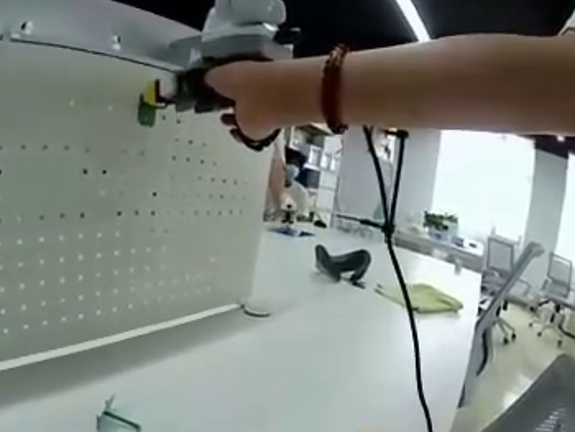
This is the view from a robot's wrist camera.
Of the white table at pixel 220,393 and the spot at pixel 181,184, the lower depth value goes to the white table at pixel 220,393.
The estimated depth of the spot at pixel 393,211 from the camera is 218.1 cm.
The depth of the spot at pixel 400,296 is 90.5 cm.
